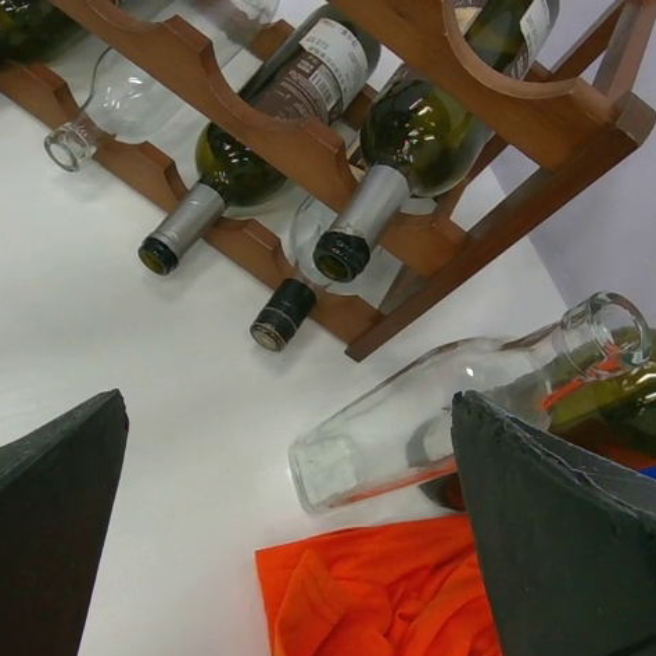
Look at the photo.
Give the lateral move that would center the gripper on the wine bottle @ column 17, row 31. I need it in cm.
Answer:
left: 19.6
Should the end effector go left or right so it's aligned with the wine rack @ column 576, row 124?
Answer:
right
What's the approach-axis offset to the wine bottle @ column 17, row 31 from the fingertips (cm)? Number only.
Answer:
35.4
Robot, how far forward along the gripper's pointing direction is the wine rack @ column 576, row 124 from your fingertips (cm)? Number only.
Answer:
15.8
